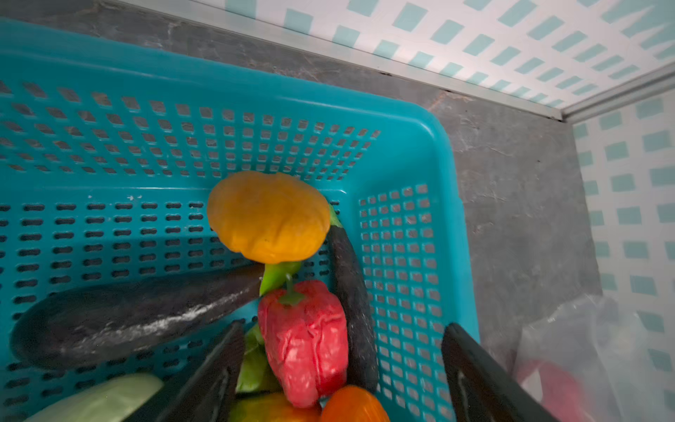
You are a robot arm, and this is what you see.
(1) Robot: what's my move to the basket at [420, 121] in my own frame, on all axes? (in cm)
Solution: right by 5.7 cm, then up by 6.2 cm, then forward by 11.0 cm
(2) In the approach direction, what's the distance between the fingertips and the red pepper? (in cm)
Solution: 3.9 cm
(3) How far left or right of the fingertips is the red pepper? (in cm)
Solution: left by 2.4 cm
